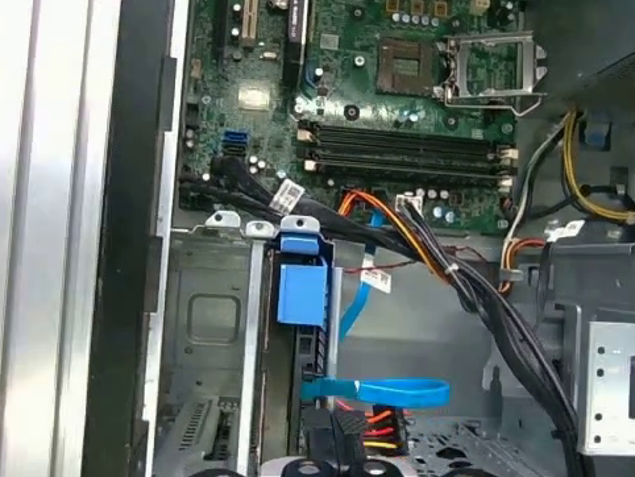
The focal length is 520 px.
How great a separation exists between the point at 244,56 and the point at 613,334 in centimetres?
28.9

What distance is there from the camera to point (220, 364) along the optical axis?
14.82 inches

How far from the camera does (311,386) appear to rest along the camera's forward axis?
0.741ft

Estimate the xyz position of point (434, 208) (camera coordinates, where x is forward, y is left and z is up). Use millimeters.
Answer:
(380, -84, 21)

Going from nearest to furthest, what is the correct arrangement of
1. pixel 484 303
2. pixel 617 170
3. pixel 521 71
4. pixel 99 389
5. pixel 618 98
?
pixel 99 389 → pixel 484 303 → pixel 618 98 → pixel 521 71 → pixel 617 170

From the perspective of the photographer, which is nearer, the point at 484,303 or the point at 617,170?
the point at 484,303

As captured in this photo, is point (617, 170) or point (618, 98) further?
point (617, 170)

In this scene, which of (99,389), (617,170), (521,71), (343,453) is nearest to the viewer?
(343,453)

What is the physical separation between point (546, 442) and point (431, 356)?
9.6 cm

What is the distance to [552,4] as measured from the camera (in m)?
0.37

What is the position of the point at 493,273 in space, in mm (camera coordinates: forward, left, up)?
(396, -132, -26)

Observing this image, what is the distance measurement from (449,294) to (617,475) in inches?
6.66

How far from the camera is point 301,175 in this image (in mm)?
371

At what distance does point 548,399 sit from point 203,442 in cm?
18.5

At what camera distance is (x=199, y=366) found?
374 millimetres

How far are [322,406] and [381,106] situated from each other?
236mm

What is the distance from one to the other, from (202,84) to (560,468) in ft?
1.12

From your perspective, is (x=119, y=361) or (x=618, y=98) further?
(x=618, y=98)

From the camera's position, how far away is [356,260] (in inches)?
13.74

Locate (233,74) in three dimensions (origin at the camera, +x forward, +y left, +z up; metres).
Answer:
(0.372, 0.060, 0.118)

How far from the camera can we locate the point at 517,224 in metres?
0.39

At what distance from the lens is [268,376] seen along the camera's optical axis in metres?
0.23

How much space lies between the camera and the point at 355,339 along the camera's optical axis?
39.4 centimetres
